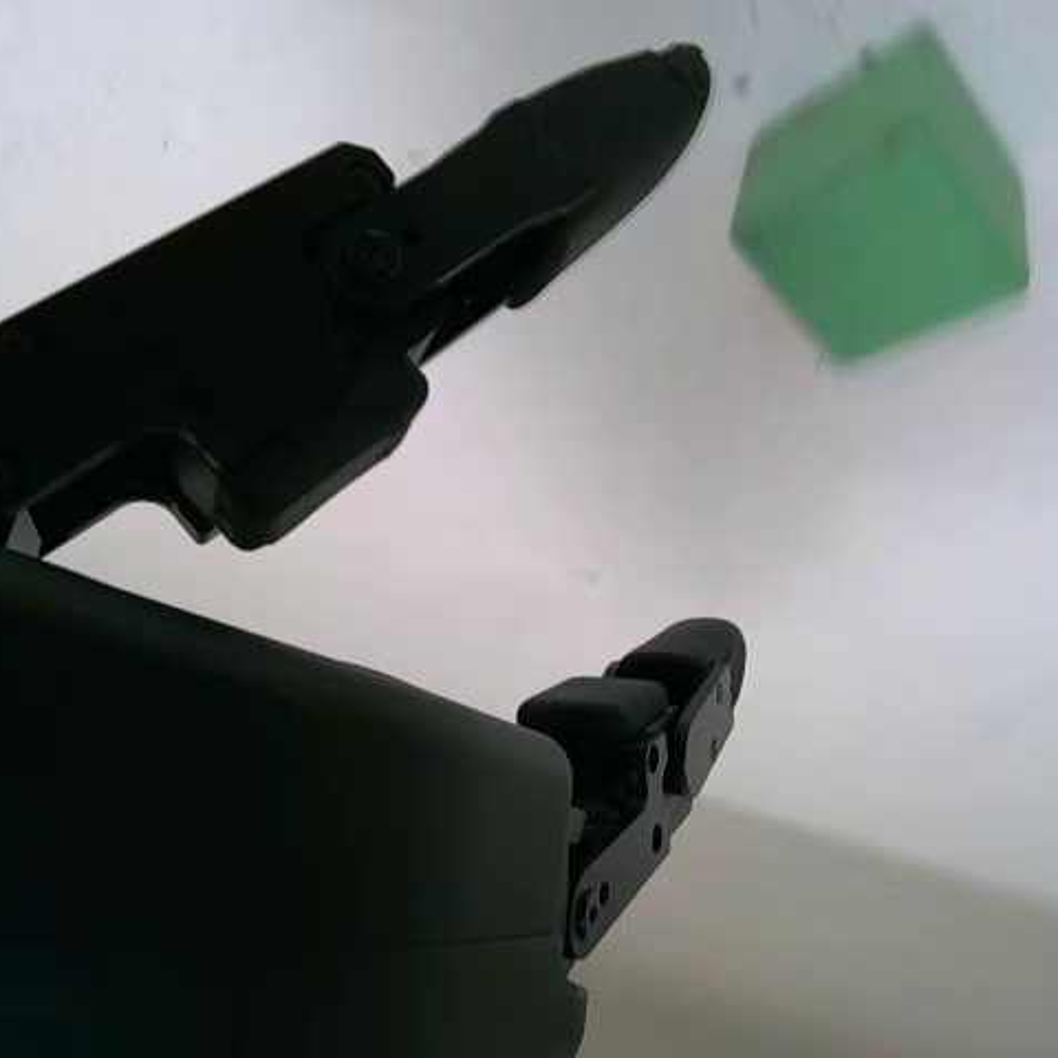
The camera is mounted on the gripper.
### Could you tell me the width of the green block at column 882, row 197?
2.6 inches

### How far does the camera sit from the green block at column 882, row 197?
7.4 inches

